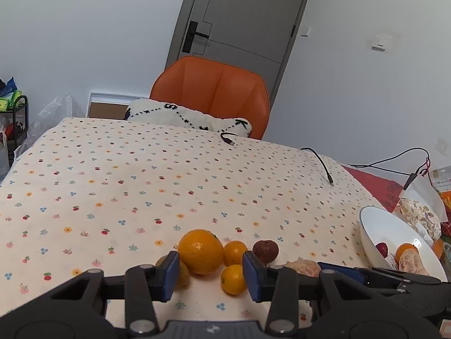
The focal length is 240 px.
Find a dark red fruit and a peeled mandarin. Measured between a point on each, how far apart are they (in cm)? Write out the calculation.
Dark red fruit: pixel (265, 251), depth ≈ 22.0 cm
Peeled mandarin: pixel (413, 263), depth ≈ 24.1 cm
Gap in the image plane ≈ 23.9 cm
Depth gap = 24.1 − 22.0 = 2.1 cm
Straight-line distance = √(gap in the image plane² + depth gap²) = √(23.9² + 2.1²) = 24.0 cm
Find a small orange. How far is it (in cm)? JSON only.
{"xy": [234, 279], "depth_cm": 18.0}
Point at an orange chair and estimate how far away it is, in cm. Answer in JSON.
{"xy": [215, 88], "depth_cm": 90.6}
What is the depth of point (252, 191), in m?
0.346
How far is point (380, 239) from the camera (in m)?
0.317
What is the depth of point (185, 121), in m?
0.825
